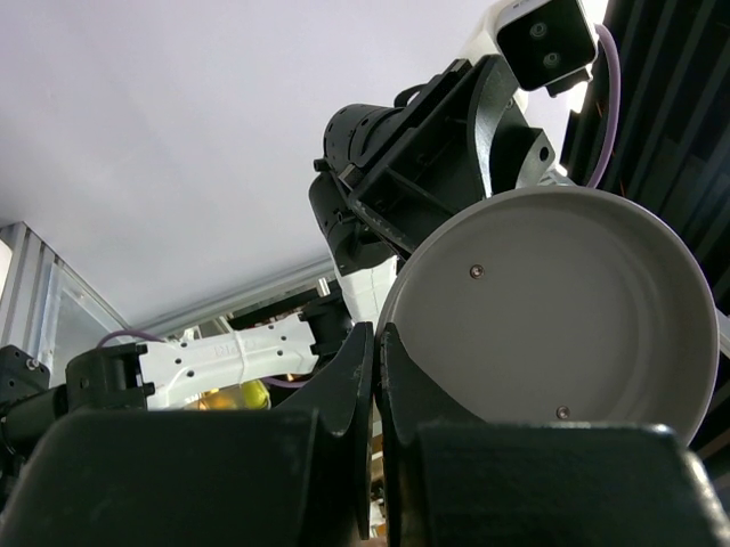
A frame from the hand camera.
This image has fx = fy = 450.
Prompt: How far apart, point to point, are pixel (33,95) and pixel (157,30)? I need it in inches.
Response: About 6.6 inches.

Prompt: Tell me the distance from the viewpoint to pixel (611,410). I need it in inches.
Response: 6.3 inches or so.

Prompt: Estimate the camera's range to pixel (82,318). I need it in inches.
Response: 27.0 inches from the camera.

